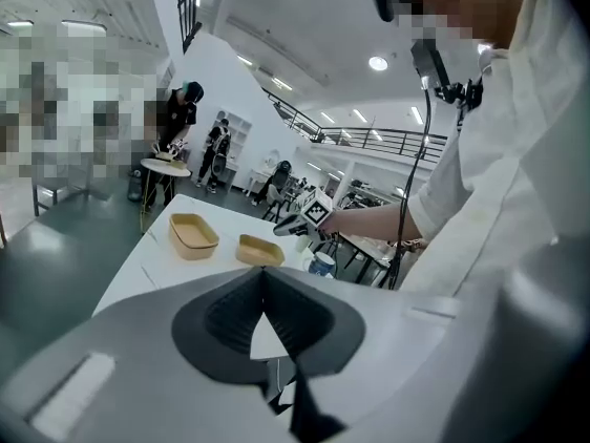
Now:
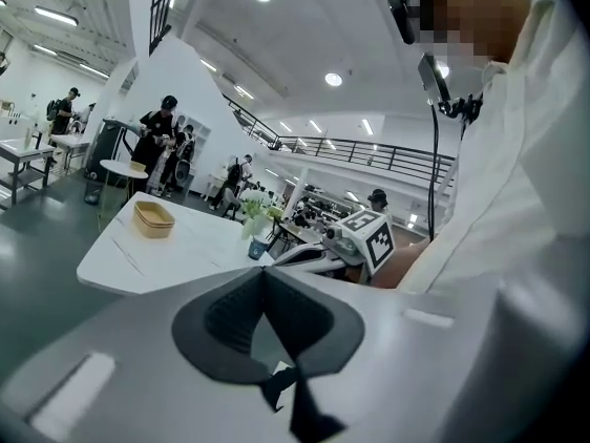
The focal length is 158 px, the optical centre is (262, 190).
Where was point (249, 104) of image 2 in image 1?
[288, 96]
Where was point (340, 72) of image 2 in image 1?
[385, 56]
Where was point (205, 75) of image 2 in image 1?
[242, 69]
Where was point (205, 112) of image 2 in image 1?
[244, 107]
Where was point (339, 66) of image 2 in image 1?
[382, 49]
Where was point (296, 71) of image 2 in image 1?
[336, 58]
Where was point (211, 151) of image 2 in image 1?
[252, 146]
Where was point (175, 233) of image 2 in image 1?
[218, 249]
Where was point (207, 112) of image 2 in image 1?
[246, 107]
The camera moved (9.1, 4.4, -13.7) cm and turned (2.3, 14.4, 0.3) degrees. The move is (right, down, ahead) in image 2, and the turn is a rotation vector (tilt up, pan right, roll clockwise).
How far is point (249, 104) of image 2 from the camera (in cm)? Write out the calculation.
In image 1: (288, 96)
Lens distortion: too large to triangulate
Depth ≈ 718.4 cm
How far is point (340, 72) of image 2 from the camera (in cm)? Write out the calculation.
In image 1: (385, 56)
Lens distortion: too large to triangulate
Depth ≈ 398.9 cm
